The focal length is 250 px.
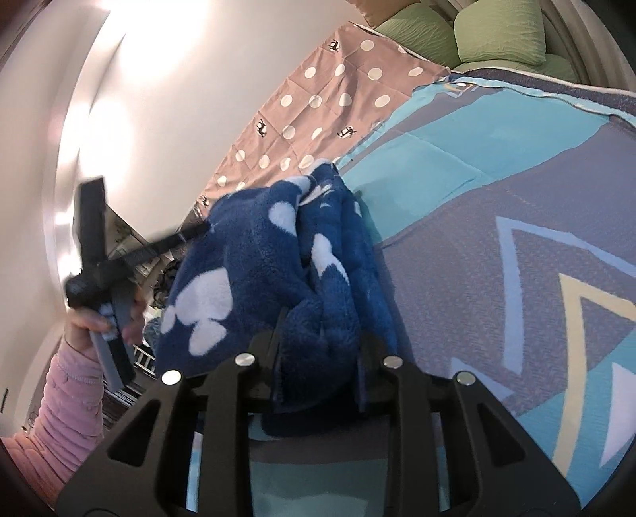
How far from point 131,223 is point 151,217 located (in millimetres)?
327

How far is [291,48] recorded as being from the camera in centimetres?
97.4

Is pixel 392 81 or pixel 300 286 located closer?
pixel 300 286

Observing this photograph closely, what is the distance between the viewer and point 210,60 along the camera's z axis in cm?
102.2

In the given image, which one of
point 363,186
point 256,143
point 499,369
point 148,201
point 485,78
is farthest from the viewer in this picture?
point 148,201

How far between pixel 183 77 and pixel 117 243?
129.40 inches

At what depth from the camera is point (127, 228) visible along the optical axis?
3.100 metres

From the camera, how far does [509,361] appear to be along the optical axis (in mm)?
77

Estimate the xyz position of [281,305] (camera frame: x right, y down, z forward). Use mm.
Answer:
(-18, 25, 114)

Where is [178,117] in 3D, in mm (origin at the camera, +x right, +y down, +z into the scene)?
(-913, -882, 1227)

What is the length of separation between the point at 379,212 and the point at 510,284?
0.161 m

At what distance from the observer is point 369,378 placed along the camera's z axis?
0.074 m

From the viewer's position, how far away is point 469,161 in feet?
0.669

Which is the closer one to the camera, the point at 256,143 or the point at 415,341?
the point at 415,341

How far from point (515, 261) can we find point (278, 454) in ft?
0.630

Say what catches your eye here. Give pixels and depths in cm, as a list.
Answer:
- bed (496, 238): 12.6 cm
- blue fleece garment (274, 262): 12.4 cm

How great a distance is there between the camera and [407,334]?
13.0 centimetres

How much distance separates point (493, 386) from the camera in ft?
0.244
